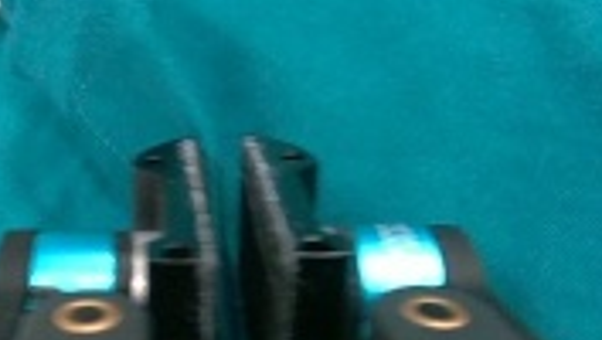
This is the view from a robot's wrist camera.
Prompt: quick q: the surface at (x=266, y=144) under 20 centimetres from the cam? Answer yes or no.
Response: Yes.

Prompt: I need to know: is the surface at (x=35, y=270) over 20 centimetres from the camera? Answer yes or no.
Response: No.

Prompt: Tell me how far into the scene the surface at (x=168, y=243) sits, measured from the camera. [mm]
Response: Estimated at 87 millimetres.

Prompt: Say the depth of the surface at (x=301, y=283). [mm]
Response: I'd say 85 millimetres.

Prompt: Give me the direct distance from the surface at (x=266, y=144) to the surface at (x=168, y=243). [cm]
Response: Close to 3.1 centimetres.

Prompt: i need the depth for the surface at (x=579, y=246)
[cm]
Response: Looks like 11.6 centimetres.

